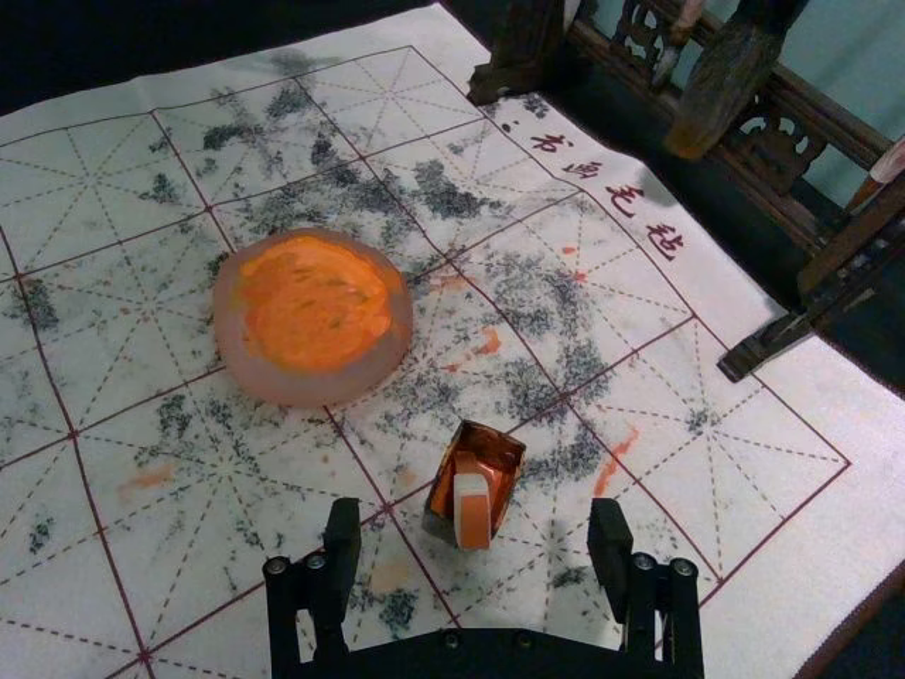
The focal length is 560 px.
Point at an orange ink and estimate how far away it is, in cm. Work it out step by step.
Location: (316, 297)
Opposite edges: (245, 304), (388, 304)
Span in pixels = 388 - 245 = 143 px
True span ~ 6.8 cm
Depth = focal length * true span / span in pixels = 560 * 6.8 / 143 = 26.6 cm
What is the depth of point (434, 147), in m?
0.362
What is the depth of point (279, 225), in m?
0.312
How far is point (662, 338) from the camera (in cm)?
29.1
